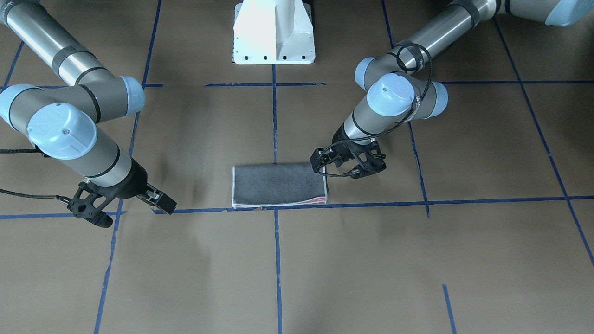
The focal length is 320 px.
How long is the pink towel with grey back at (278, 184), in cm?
25.0
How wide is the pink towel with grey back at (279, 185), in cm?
11.4
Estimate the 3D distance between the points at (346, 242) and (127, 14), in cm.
103.5
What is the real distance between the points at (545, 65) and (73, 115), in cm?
134.2
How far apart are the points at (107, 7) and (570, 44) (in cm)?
161.0
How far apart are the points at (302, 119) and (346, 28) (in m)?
0.408
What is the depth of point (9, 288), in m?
0.727
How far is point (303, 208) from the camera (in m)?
0.837
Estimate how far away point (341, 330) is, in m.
0.724
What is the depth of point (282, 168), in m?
0.867
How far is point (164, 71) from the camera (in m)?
0.998
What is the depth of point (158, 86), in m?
0.971
